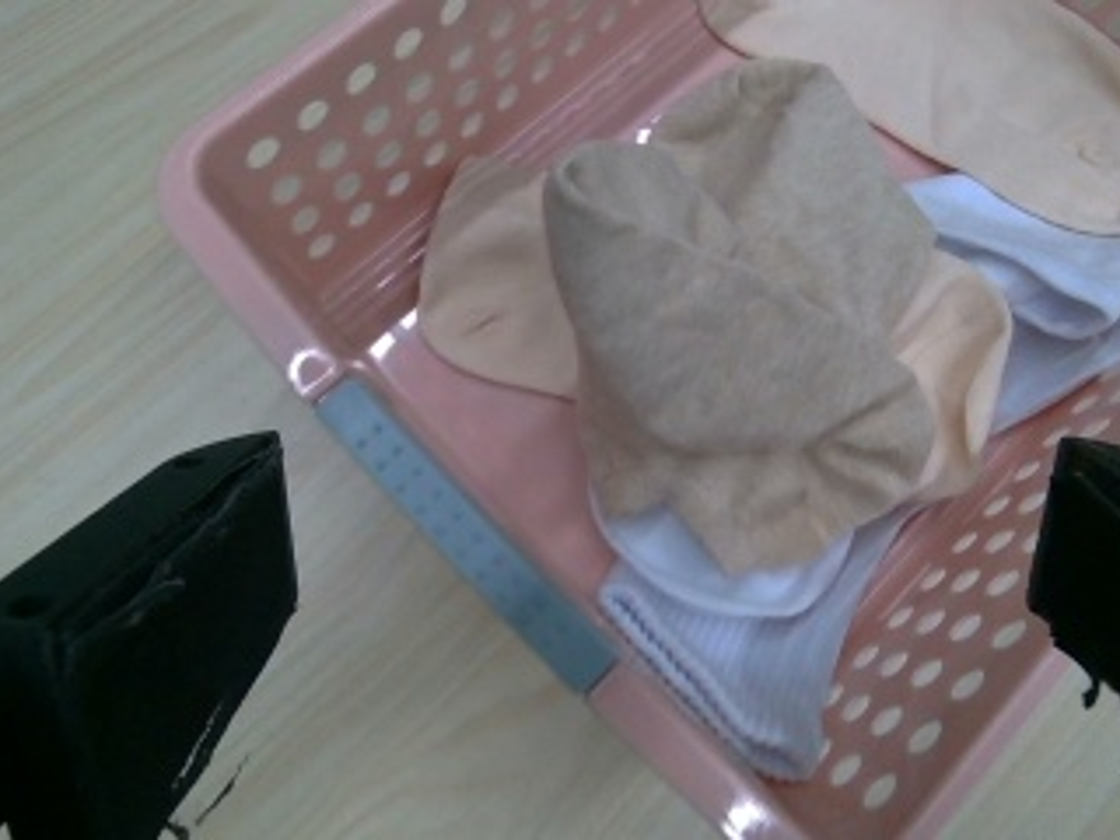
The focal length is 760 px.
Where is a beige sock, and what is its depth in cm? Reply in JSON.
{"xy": [491, 313], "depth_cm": 24.0}
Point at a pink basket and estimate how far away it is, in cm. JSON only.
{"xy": [309, 169], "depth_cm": 19.6}
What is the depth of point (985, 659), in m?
0.168
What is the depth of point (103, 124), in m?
0.253
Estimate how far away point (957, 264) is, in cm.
22.8
